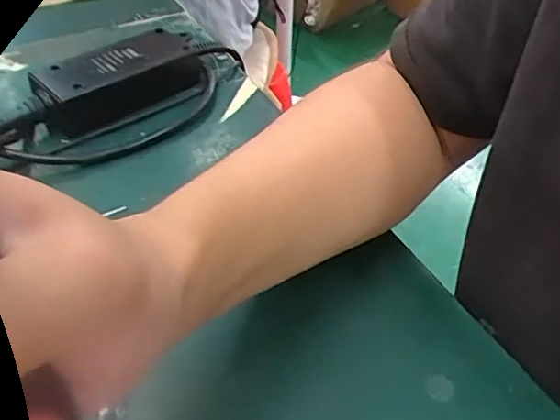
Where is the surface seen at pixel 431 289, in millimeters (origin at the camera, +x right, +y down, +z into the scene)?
(83, 43, 301)

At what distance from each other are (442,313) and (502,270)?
38 millimetres

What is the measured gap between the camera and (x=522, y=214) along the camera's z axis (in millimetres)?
269

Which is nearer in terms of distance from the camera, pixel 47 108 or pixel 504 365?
pixel 504 365

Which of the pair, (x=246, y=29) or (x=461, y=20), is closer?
(x=461, y=20)

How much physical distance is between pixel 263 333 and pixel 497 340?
0.12 metres

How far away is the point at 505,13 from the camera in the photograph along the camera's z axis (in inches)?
10.17

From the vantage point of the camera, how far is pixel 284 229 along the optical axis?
0.23 m

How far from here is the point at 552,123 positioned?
0.818ft

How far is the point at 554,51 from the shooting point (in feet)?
0.78

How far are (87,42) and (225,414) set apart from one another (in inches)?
15.53

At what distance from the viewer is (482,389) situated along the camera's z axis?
259mm

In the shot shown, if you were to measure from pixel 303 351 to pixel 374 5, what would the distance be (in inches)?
82.10

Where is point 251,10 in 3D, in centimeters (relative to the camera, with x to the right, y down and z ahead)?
(-4.7, -32.2, 89.4)

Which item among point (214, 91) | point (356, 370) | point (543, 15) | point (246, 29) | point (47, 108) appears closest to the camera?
point (543, 15)

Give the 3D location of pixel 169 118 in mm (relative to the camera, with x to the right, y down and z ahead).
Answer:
(-82, -67, 408)

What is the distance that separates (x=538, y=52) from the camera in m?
0.24

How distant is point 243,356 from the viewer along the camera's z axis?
269mm

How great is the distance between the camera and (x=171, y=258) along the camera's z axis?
0.18m

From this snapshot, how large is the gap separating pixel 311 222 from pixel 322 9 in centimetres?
174.8

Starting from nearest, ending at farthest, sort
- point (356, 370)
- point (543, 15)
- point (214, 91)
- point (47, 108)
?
point (543, 15), point (356, 370), point (47, 108), point (214, 91)

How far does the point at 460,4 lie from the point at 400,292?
0.500 feet

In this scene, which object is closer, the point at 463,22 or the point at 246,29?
the point at 463,22
